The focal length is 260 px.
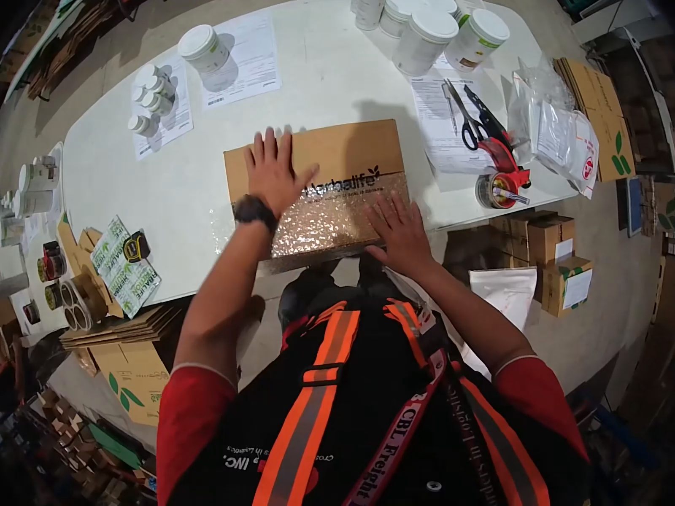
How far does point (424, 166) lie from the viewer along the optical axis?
1.846 feet

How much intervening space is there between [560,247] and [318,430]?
1.245 m

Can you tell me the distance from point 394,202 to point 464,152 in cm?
28.9

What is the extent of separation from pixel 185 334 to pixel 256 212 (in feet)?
0.671

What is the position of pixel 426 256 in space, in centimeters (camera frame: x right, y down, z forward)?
(15.3, 0.6, 43.0)

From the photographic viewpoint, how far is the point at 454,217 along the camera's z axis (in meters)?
0.580

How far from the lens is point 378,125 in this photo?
435 millimetres

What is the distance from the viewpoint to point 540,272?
91.6 centimetres

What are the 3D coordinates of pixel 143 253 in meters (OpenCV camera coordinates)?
(-0.531, -0.002, 0.563)

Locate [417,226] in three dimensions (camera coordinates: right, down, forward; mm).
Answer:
(143, -48, 450)

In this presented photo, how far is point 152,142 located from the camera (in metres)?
0.525

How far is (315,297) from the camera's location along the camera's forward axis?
24.04 inches

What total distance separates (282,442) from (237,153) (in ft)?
1.481

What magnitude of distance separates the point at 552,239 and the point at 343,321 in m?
1.114

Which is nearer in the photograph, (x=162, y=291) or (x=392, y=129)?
(x=392, y=129)

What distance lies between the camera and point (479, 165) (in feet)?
1.843

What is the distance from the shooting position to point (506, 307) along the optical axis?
33.11 inches

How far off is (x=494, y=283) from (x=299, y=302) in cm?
74.1

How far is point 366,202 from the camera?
45.2 centimetres
